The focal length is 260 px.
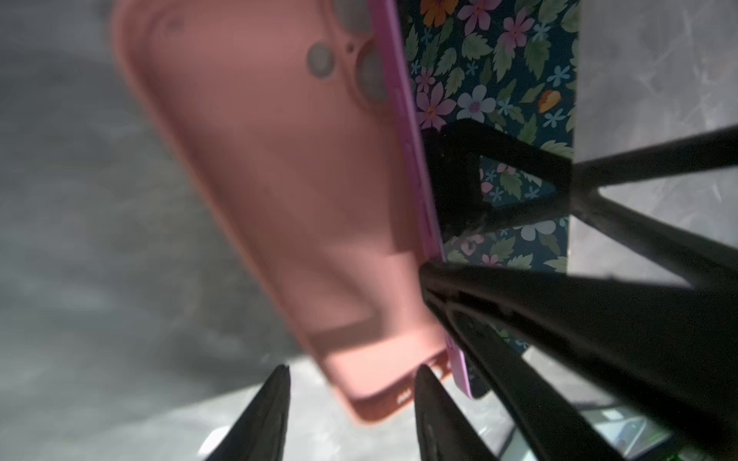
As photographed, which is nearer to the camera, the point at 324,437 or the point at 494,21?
the point at 494,21

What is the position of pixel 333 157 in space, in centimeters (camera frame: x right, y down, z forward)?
(-0.7, -2.2, 8.1)

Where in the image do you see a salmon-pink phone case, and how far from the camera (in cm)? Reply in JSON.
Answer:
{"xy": [280, 179], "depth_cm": 7.8}

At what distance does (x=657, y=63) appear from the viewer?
0.365 ft

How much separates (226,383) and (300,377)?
2.7 cm

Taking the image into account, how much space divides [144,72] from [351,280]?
8.0cm

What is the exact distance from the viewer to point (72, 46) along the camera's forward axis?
57mm

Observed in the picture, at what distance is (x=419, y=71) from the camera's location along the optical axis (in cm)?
8.1

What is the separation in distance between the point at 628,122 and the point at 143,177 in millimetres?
189

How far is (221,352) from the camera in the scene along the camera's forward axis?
0.295 feet

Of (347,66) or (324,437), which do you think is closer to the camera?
(347,66)

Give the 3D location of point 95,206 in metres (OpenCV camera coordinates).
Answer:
(-0.067, -0.007, 0.067)

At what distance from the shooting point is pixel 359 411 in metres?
0.115

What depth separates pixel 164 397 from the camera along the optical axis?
8.9cm

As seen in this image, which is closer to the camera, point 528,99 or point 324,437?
point 528,99

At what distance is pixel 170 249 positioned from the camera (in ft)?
0.246

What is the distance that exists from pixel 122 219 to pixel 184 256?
0.017 m

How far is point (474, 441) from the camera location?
0.207 ft
